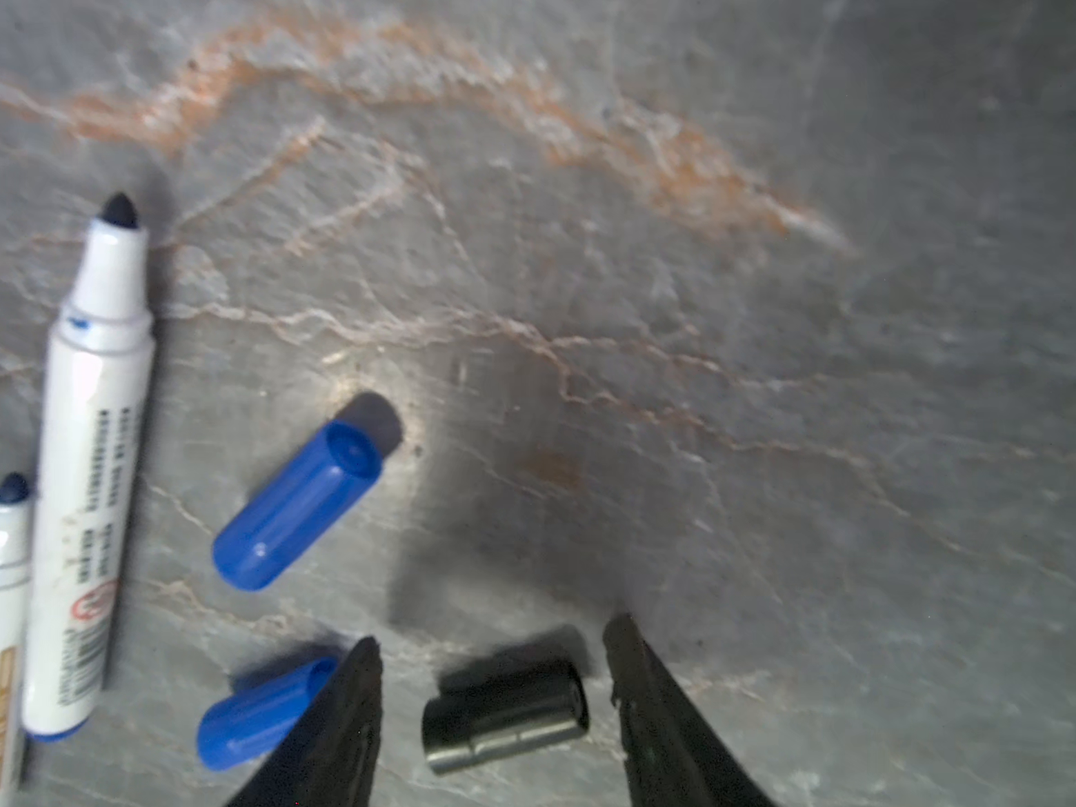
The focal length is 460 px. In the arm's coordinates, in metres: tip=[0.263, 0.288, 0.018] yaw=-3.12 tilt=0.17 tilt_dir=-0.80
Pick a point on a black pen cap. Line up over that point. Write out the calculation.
Black pen cap: pixel (503, 716)
Spot straight below the gripper: (498, 636)
Error right in the image: about 0.002 m
Error up in the image: about -0.013 m
Image right, in the arm's axes = (cos(yaw), sin(yaw)) = (cos(-3.12), sin(-3.12)) = (-1.000, -0.022)
Image up, in the arm's axes = (-sin(yaw), cos(yaw)) = (0.022, -1.000)
Move = error right * image right + error up * image up = 0.002 * (-1.000, -0.022) + (-0.013) * (0.022, -1.000) = (-0.002, 0.013) m
Goal = tip + move = (0.263, 0.288) + (-0.002, 0.013) = (0.261, 0.301) m
Distance to move = sqrt((-0.002)^2 + 0.013^2) = 0.013 m
Lined up before the move (within 0.02 m)? 0.013 < 0.02, so yes
